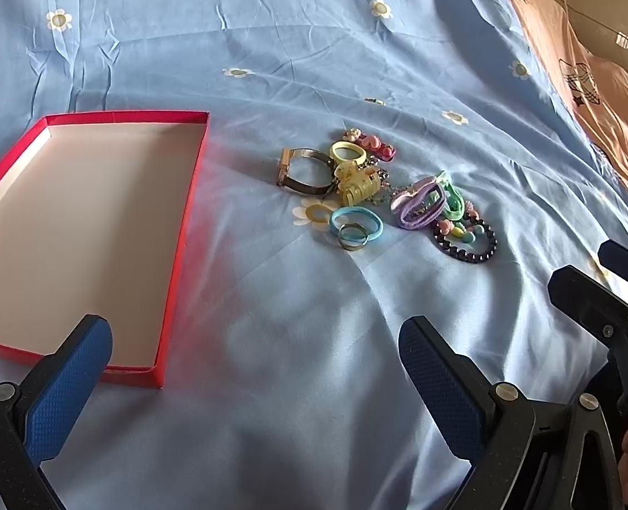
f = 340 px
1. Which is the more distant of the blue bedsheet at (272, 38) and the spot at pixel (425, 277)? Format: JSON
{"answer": "blue bedsheet at (272, 38)"}
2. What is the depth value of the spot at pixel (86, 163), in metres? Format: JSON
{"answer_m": 0.285}
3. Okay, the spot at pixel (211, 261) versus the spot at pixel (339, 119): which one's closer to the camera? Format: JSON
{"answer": "spot at pixel (211, 261)"}
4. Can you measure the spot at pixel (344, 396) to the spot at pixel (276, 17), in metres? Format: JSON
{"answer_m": 0.589}
